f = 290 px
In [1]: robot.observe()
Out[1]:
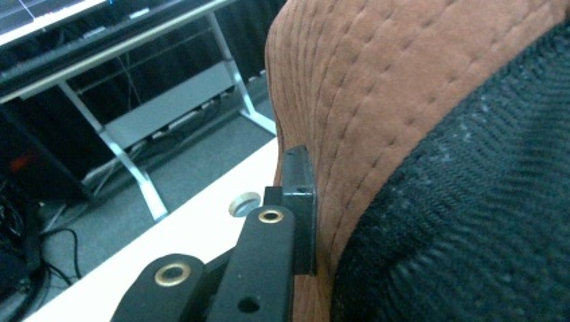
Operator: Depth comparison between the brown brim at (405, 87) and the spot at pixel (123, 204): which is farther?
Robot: When the brown brim at (405, 87) and the spot at pixel (123, 204) are compared by camera distance, the farther is the spot at pixel (123, 204).
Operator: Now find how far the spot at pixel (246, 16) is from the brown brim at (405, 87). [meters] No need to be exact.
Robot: The 3D distance between the brown brim at (405, 87) and the spot at pixel (246, 16) comes to 2.3 meters.
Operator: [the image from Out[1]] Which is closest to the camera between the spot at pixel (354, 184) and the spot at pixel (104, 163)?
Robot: Looking at the spot at pixel (354, 184) and the spot at pixel (104, 163), the camera sits closer to the spot at pixel (354, 184).
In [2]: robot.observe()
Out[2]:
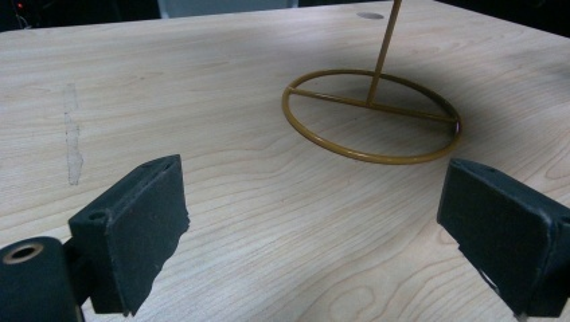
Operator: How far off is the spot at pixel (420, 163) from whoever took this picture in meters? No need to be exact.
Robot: From the lens, the spot at pixel (420, 163) is about 0.2 meters away.
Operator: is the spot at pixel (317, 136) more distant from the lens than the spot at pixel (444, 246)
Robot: yes
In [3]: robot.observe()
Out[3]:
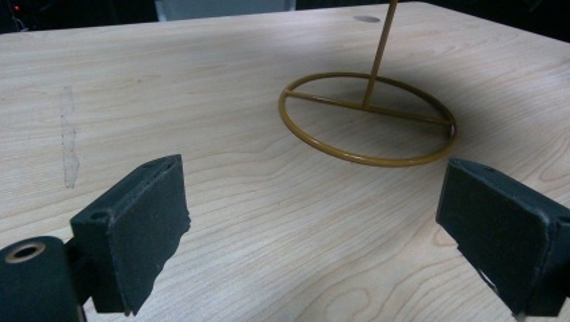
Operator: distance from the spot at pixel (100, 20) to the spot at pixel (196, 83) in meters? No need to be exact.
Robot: The spot at pixel (100, 20) and the spot at pixel (196, 83) are 1.5 meters apart.
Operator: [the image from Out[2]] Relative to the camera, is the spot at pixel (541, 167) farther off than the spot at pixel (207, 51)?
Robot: no
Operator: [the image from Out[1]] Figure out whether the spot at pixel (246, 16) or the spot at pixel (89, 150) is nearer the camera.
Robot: Comparing how far the spot at pixel (89, 150) and the spot at pixel (246, 16) are from the camera, the nearer is the spot at pixel (89, 150).
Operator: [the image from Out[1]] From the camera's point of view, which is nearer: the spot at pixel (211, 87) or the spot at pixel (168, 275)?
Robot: Of the spot at pixel (211, 87) and the spot at pixel (168, 275), the camera is closer to the spot at pixel (168, 275).
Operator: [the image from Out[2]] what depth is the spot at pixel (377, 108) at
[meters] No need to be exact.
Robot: Looking through the camera, the spot at pixel (377, 108) is about 0.3 meters away.
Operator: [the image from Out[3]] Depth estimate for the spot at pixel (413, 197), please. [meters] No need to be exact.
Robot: From the lens, the spot at pixel (413, 197) is about 0.2 meters away.
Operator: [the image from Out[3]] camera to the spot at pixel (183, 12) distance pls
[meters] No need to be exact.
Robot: The estimated depth of the spot at pixel (183, 12) from the camera is 1.6 meters.
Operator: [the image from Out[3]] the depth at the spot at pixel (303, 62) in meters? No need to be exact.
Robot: The z-distance from the camera to the spot at pixel (303, 62) is 0.4 meters.
